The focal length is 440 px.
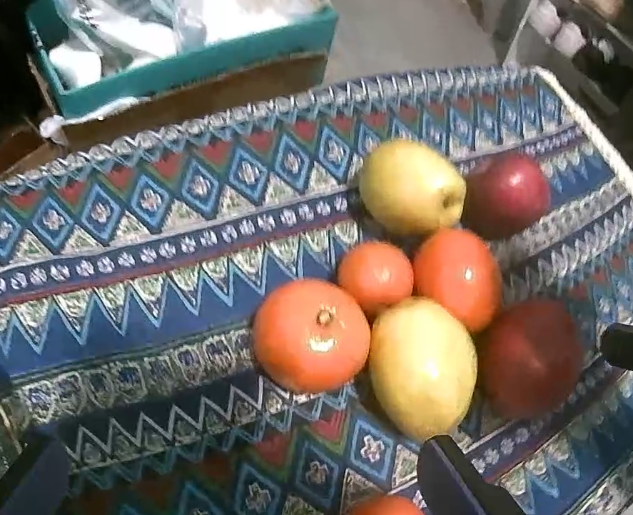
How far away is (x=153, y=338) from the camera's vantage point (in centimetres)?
24.2

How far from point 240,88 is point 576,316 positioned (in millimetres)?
433

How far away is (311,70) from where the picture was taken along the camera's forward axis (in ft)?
1.800

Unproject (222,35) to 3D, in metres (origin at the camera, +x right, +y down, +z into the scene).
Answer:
(-0.099, -0.265, 0.462)

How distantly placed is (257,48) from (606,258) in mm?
428

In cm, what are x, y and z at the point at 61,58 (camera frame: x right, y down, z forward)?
(-30.4, -26.3, 44.3)

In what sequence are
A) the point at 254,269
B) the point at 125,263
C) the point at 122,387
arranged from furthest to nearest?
the point at 254,269 > the point at 125,263 > the point at 122,387

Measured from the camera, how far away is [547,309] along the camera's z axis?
0.826 ft

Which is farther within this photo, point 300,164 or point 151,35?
point 151,35

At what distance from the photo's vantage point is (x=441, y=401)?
0.215m

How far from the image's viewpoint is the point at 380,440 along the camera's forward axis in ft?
0.803

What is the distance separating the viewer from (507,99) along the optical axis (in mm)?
420

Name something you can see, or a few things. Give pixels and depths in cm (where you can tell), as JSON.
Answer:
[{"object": "blue patterned tablecloth", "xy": [171, 231], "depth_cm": 28.5}, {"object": "teal crate", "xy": [187, 45]}]

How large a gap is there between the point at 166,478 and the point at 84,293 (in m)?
0.122

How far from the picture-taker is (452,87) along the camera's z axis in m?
0.406

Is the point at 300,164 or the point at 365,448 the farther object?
the point at 300,164

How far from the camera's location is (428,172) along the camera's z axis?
0.882ft

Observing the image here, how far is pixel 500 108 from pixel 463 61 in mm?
904
